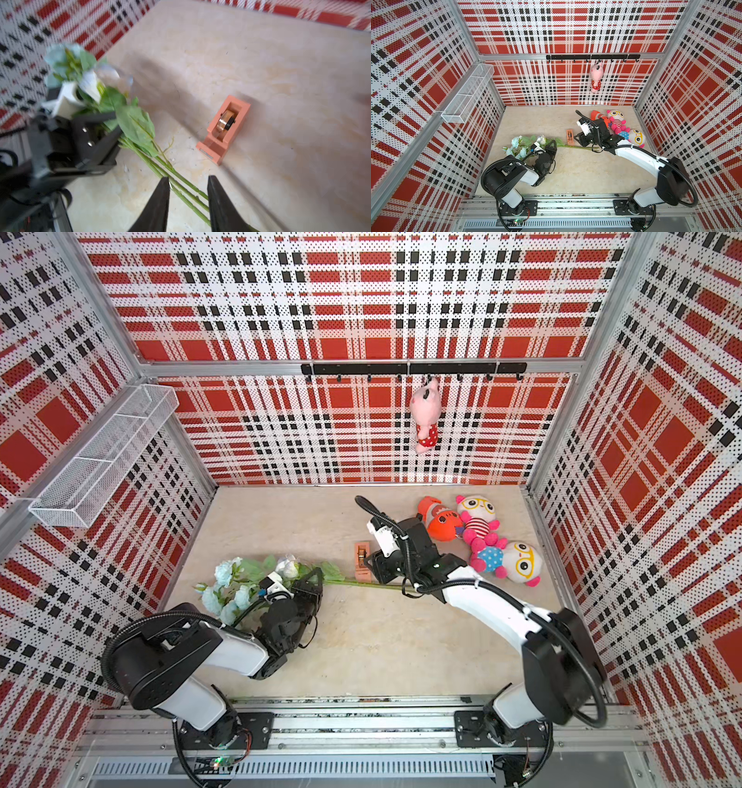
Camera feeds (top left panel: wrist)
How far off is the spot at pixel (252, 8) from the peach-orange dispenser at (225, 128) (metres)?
0.441 m

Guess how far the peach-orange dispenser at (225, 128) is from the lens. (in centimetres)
22.7 cm

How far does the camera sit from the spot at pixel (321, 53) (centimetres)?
29.6 cm

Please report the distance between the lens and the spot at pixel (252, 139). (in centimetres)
26.2 cm

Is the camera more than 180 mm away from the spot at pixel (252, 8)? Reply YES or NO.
YES

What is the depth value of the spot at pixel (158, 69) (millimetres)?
413 mm

